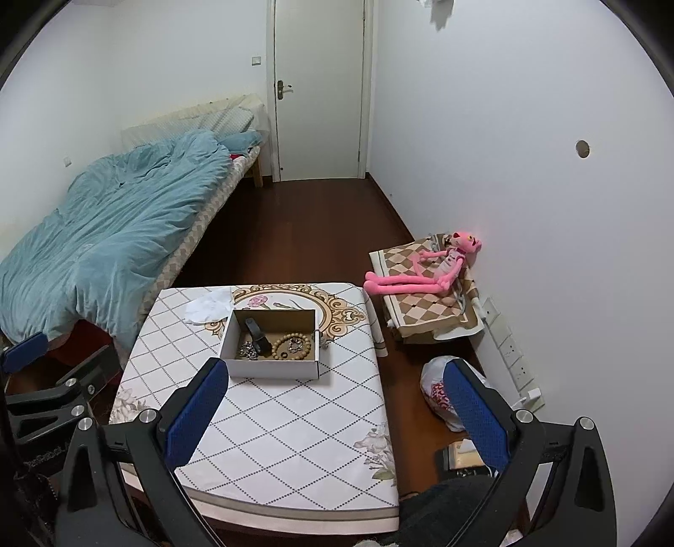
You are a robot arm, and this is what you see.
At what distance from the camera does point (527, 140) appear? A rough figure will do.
Looks like 51 cm.

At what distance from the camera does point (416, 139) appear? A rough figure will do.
Looks like 125 cm.

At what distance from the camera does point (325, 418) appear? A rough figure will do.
Looks like 41 cm.

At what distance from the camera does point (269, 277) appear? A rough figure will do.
Looks like 135 cm.

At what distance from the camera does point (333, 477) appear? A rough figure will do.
Looks like 33 cm.

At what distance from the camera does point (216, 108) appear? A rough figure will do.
Looks like 172 cm.

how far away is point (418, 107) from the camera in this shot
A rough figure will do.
114 cm.

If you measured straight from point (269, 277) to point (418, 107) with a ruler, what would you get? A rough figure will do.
Around 127 cm.

